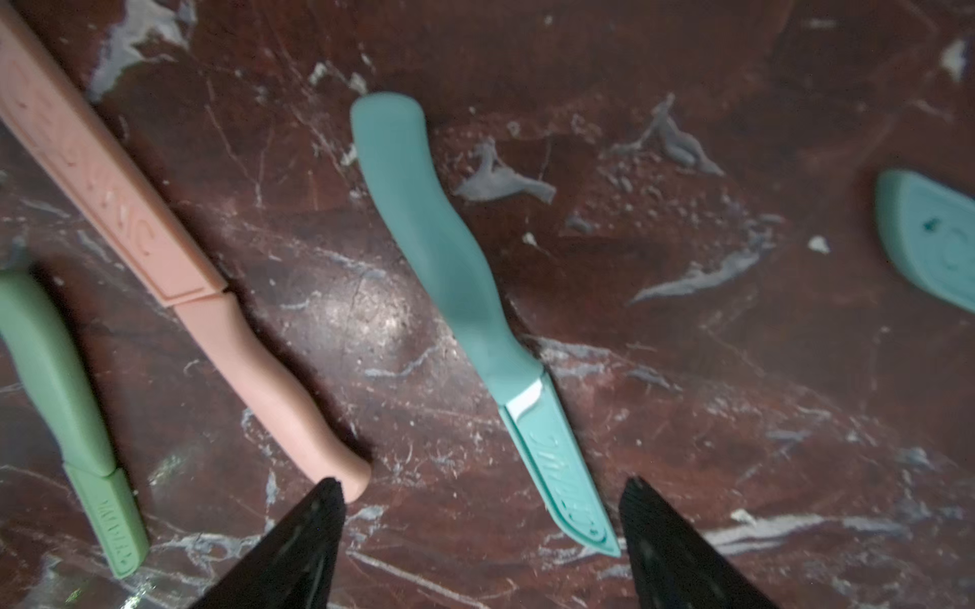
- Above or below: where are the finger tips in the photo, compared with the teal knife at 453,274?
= below
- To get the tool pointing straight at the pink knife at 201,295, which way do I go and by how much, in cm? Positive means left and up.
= +8.6, +4.2
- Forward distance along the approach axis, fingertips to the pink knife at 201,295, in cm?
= 3.1
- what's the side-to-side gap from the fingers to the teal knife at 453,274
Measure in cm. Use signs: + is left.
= +0.8
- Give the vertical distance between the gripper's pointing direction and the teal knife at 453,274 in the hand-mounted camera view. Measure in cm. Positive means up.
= +5.1
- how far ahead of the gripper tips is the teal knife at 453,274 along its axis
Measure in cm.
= 2.5
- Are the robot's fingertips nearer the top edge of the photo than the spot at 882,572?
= yes
